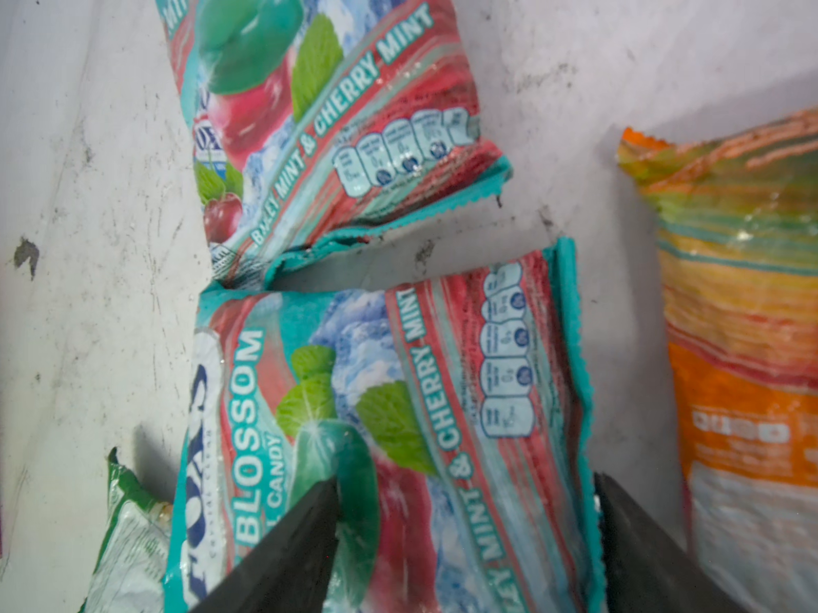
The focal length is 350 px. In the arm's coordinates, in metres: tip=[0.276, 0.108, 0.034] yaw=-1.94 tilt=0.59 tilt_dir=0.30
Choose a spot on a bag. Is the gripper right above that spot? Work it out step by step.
Bag: pixel (416, 390)
Spot straight below the gripper: (461, 497)
Error right in the picture ≈ -0.007 m
Error up in the picture ≈ 0.029 m
Picture right, in the arm's axes = (cos(yaw), sin(yaw)) = (cos(-1.94), sin(-1.94)) = (-0.361, -0.933)
Picture up, in the arm's axes = (-sin(yaw), cos(yaw)) = (0.933, -0.361)
Move = error right * picture right + error up * picture up = -0.007 * (-0.361, -0.933) + 0.029 * (0.933, -0.361) = (0.030, -0.004) m
New position = tip + move = (0.276, 0.108) + (0.030, -0.004) = (0.306, 0.104) m
Distance to move = sqrt(0.030^2 + (-0.004)^2) = 0.030 m
Lined up (within 0.02 m)? 0.030 >= 0.02, so no
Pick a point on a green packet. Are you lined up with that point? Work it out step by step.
Green packet: pixel (125, 584)
Spot straight below the gripper: (461, 497)
Error right in the picture ≈ -0.150 m
Error up in the picture ≈ -0.064 m
Picture right, in the arm's axes = (cos(yaw), sin(yaw)) = (cos(-1.94), sin(-1.94)) = (-0.361, -0.933)
Picture up, in the arm's axes = (-sin(yaw), cos(yaw)) = (0.933, -0.361)
Move = error right * picture right + error up * picture up = -0.150 * (-0.361, -0.933) + (-0.064) * (0.933, -0.361) = (-0.006, 0.163) m
New position = tip + move = (0.276, 0.108) + (-0.006, 0.163) = (0.270, 0.271) m
Distance to move = sqrt((-0.006)^2 + 0.163^2) = 0.163 m
Lined up (within 0.02 m)? 0.163 >= 0.02, so no
